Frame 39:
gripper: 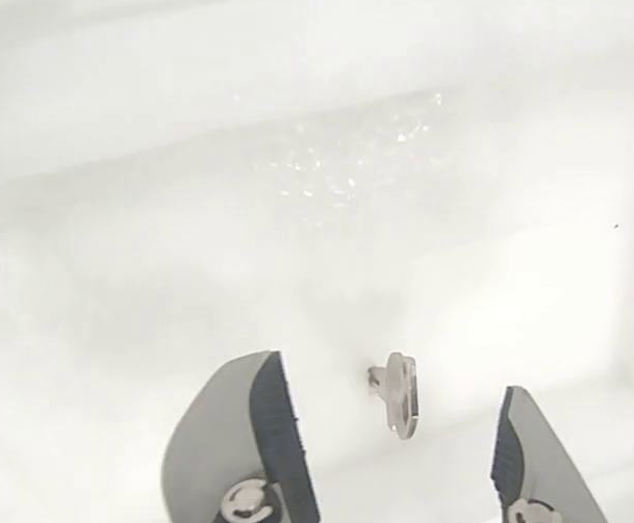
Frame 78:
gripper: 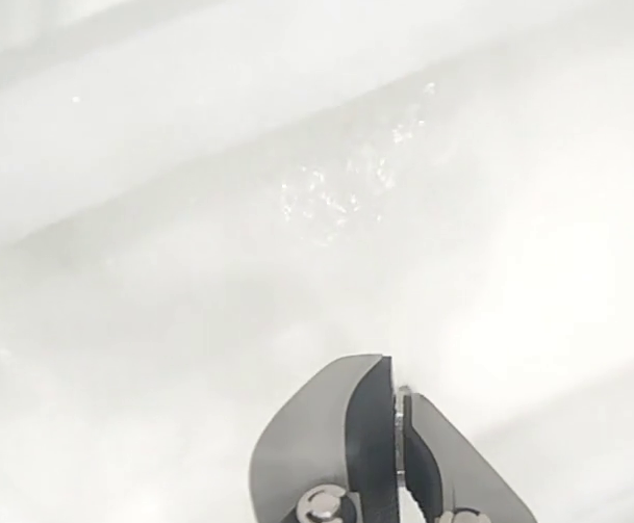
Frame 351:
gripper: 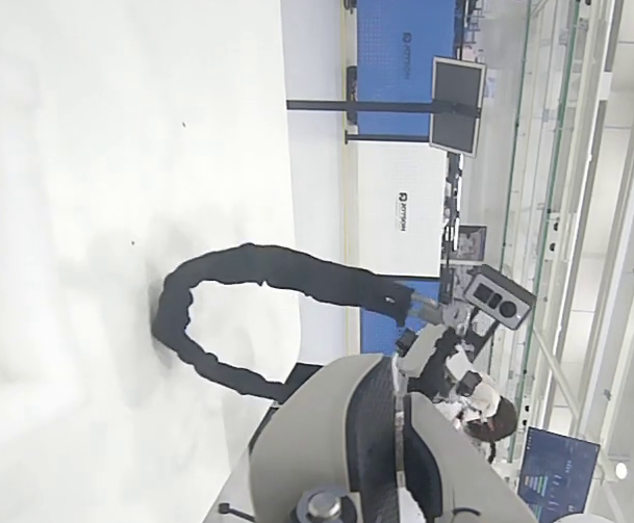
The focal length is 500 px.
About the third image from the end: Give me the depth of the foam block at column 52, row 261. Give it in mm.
Measured from the camera, the foam block at column 52, row 261 is 138 mm away.

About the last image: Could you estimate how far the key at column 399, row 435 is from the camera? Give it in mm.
Along the camera's viewing axis, the key at column 399, row 435 is 113 mm out.

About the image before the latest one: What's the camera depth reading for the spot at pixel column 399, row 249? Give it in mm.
From the lens, the spot at pixel column 399, row 249 is about 164 mm away.

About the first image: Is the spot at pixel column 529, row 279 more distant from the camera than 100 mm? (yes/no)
Yes.

